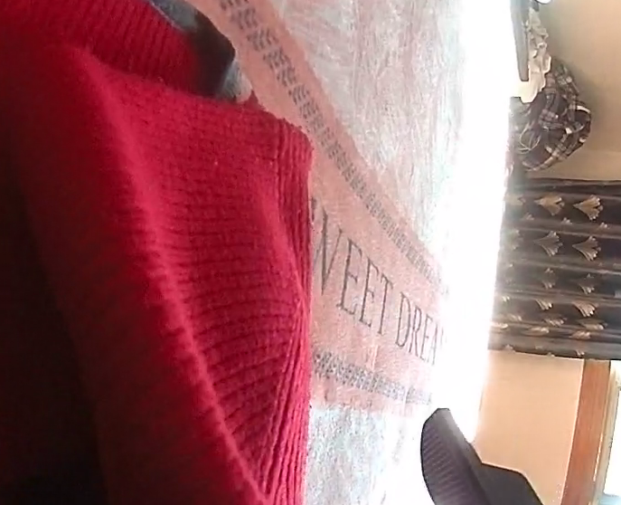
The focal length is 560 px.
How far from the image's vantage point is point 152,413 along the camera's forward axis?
8.5 centimetres

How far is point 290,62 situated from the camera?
240mm

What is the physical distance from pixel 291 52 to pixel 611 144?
112.45 inches

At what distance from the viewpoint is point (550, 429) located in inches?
92.50

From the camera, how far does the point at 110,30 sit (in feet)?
0.446

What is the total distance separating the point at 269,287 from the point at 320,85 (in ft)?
0.528

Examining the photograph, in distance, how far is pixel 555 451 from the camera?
230.5 cm

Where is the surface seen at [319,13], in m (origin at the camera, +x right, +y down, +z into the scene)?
(0.006, -0.123, 0.267)

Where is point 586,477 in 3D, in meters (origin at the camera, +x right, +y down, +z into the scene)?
(1.301, 1.026, 2.209)

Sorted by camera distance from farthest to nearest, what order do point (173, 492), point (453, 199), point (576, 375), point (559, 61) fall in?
point (576, 375)
point (559, 61)
point (453, 199)
point (173, 492)

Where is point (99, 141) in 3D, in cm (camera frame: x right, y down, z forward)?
(-3.9, -2.1, 9.7)

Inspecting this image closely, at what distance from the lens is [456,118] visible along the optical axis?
57.0 cm

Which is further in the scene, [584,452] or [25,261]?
[584,452]

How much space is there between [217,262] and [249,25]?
123 millimetres

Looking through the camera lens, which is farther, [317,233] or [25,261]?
[317,233]

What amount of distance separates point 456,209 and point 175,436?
542 millimetres

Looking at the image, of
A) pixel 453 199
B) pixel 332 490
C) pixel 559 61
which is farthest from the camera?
pixel 559 61

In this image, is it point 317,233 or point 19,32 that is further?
point 317,233

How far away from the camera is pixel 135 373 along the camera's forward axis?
86mm

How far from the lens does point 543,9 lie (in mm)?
1846

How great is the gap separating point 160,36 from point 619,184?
113.71 inches

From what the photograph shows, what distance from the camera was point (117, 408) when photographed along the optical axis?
0.279 ft

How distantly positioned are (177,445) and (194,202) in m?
0.059
